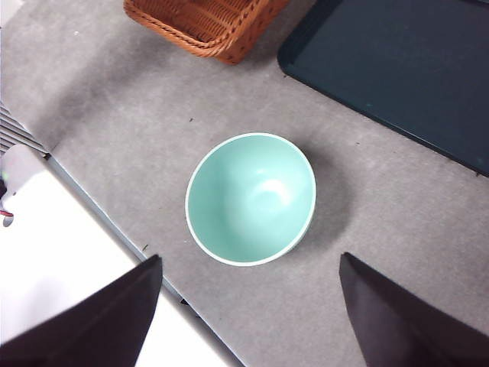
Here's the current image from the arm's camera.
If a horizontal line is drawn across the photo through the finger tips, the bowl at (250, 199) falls above it.
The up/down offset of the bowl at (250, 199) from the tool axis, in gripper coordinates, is 0.07 m down.
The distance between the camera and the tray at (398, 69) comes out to 0.34 m.
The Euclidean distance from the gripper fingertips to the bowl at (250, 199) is 0.23 m.
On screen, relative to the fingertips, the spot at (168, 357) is lower.
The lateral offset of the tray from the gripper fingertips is 0.15 m right.
